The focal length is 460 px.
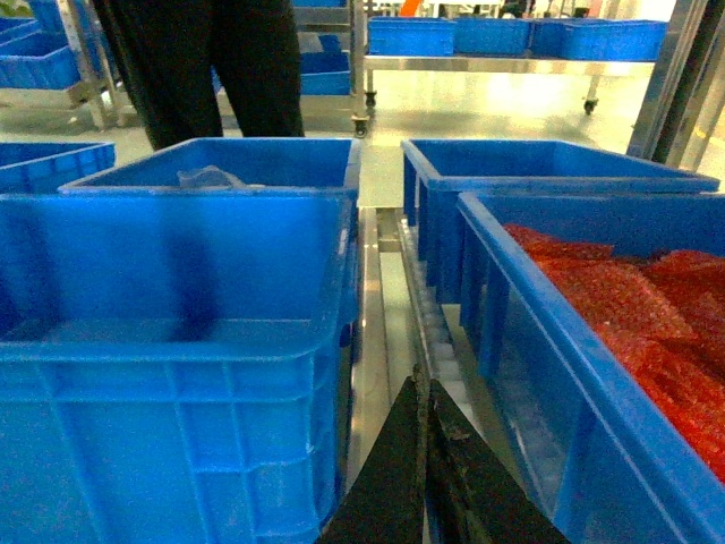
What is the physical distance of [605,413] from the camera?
19.1 centimetres

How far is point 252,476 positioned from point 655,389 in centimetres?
25.5

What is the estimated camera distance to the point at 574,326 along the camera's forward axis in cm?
23.9

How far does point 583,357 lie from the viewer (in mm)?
216

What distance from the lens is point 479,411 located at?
1.514 ft

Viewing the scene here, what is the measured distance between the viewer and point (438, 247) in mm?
598

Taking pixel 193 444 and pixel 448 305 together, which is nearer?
pixel 193 444

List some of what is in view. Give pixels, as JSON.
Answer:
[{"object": "wheeled metal rack", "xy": [589, 68]}]

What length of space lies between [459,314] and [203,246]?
1.052 feet

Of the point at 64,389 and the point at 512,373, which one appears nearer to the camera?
the point at 64,389

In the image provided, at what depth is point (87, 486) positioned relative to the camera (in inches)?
9.78

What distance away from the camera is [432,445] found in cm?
8.2

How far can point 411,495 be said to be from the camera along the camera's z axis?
0.214ft

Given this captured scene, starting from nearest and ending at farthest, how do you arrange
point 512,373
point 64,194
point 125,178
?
point 512,373 → point 64,194 → point 125,178

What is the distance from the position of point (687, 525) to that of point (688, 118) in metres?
0.814

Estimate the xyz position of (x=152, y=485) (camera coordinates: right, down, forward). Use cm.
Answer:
(-12.2, 11.4, 25.2)

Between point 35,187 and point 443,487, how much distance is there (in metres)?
0.882

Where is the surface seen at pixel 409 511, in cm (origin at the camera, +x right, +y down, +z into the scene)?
(0.5, 3.2, 6.3)
